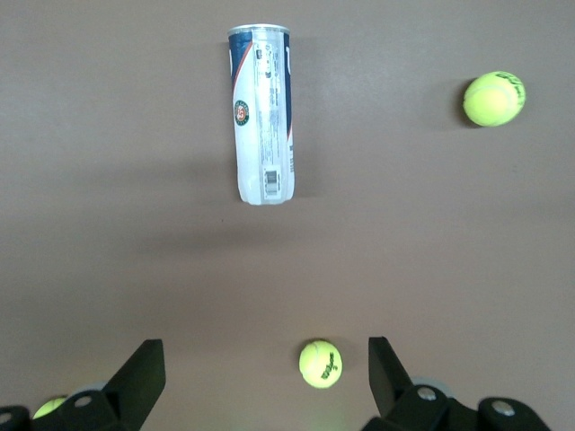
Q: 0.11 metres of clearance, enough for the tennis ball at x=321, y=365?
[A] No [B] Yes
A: [B]
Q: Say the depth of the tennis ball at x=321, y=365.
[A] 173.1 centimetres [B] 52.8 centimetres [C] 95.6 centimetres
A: [B]
